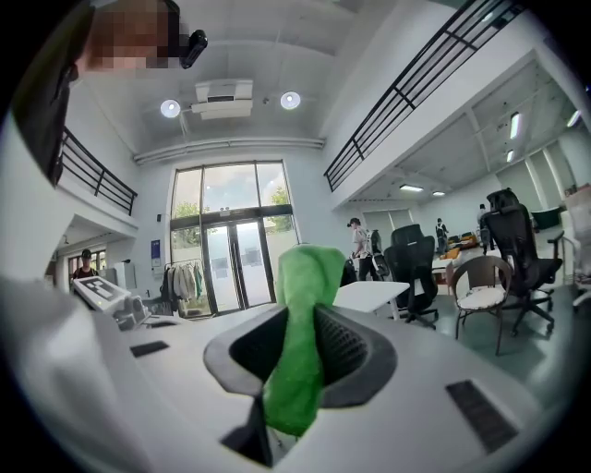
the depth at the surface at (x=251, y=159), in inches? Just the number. 164.1
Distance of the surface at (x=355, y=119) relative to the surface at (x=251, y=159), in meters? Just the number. 3.355
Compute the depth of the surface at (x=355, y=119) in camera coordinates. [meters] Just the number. 2.755
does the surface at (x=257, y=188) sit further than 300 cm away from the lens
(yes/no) yes
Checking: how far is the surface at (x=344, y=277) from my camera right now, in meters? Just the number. 3.119
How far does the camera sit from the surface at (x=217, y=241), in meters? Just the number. 3.387
